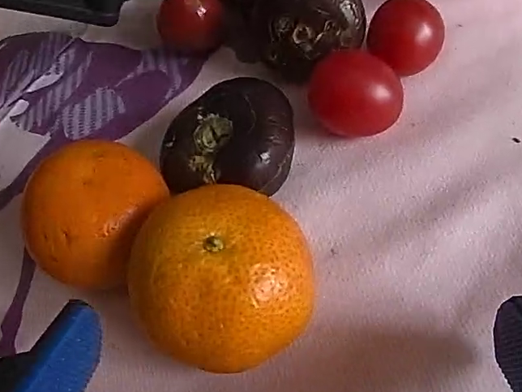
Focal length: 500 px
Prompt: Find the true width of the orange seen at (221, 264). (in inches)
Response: about 1.7 inches

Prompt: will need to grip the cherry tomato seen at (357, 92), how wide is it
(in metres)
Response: about 0.031 metres

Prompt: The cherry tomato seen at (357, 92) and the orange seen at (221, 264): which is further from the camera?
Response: the cherry tomato

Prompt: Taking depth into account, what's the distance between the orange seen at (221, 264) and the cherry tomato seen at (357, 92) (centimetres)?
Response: about 7.4 centimetres

